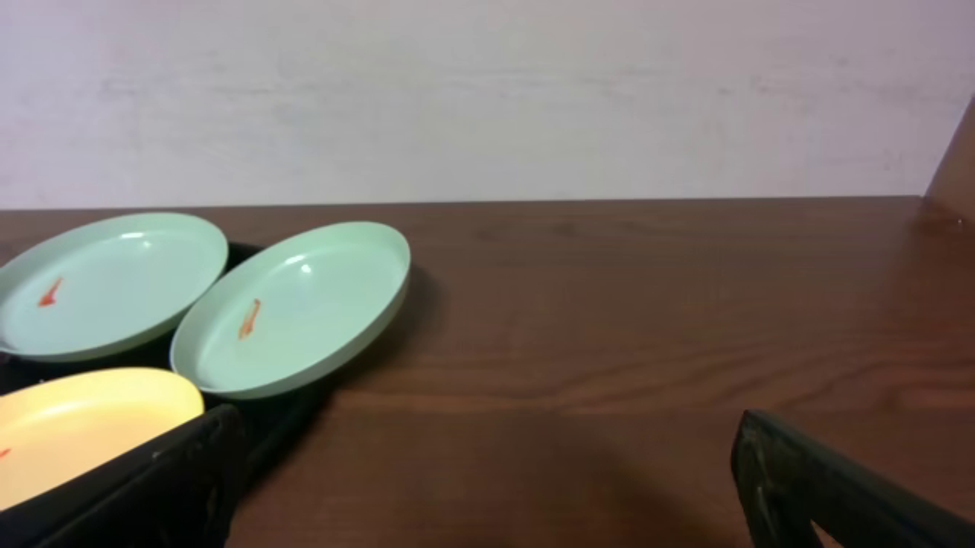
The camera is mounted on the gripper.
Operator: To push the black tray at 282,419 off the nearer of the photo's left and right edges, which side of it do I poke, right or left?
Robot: Right
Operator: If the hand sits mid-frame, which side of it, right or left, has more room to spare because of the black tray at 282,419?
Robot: Right
